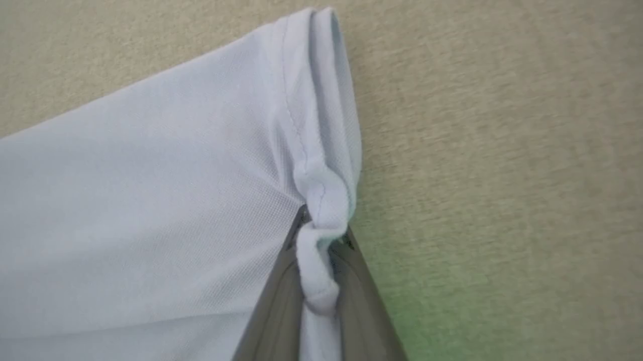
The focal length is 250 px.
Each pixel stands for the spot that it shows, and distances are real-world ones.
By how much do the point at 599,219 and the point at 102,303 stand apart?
0.702 ft

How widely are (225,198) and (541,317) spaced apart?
0.13 m

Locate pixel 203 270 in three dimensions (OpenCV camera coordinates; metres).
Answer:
(-0.051, 0.030, 0.105)

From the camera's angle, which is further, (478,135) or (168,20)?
(168,20)

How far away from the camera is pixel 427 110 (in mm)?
102

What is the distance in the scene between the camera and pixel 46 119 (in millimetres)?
138

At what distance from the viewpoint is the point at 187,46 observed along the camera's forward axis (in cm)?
12.7

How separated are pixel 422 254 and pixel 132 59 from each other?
178 millimetres

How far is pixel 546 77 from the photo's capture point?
0.319ft

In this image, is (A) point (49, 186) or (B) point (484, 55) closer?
(B) point (484, 55)

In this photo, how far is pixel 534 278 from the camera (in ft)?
0.29

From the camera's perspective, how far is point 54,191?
12.7 cm

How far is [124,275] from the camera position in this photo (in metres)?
0.11

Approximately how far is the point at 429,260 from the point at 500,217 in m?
0.03

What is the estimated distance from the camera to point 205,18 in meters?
0.13

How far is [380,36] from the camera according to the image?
0.11 m

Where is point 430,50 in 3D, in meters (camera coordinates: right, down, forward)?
(0.047, -0.065, 0.106)

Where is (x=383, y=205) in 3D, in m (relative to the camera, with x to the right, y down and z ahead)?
(0.025, 0.002, 0.100)

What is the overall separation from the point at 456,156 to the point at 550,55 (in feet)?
0.20

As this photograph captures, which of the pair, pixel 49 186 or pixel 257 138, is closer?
pixel 257 138
